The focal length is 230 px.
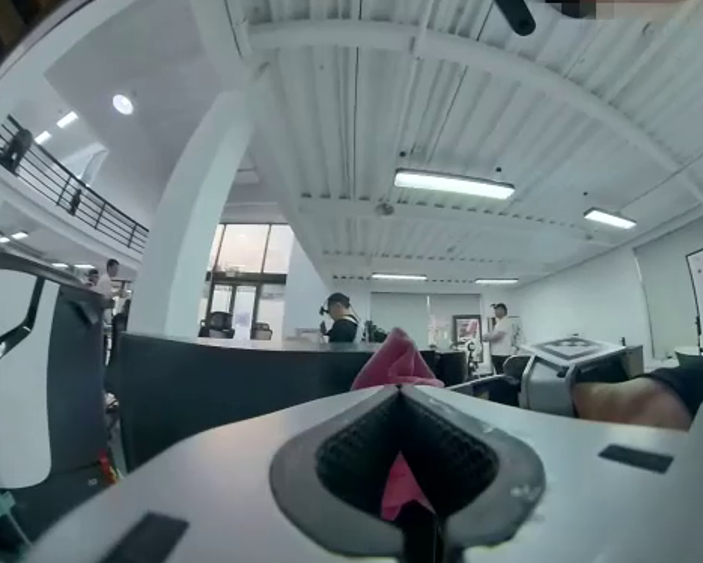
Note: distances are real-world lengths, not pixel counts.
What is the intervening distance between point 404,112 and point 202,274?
1753 millimetres

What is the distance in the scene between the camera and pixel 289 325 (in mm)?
5963

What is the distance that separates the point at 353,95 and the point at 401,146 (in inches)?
26.17

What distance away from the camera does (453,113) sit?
144.6 centimetres

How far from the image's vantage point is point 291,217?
2877 mm

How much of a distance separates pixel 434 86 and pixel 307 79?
0.93 metres

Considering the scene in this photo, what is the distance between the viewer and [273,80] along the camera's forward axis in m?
1.34

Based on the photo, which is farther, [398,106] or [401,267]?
[401,267]

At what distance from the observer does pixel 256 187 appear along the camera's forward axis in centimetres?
612.3

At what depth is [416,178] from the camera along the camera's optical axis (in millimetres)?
1811

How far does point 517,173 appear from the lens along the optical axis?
6.257 feet

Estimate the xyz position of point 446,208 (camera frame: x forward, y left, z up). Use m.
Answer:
(2.732, -1.233, 0.976)

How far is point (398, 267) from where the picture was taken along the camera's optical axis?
14.732 ft

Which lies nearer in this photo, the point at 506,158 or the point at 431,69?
the point at 431,69

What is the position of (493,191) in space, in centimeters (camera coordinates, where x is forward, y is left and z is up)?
(181.4, -133.4, 87.2)

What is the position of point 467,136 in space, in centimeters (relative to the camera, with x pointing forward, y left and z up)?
(163.2, -99.1, 131.4)

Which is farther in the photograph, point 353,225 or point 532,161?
point 353,225

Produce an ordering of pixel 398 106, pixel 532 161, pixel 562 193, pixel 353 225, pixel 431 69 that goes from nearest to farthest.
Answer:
pixel 431 69
pixel 398 106
pixel 532 161
pixel 562 193
pixel 353 225

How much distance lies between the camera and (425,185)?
189.6cm

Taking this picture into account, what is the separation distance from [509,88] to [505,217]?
199.5 cm

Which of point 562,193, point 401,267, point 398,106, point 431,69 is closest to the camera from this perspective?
point 431,69

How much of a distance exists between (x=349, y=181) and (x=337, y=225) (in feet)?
3.41

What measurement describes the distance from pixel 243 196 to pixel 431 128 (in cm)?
598.2
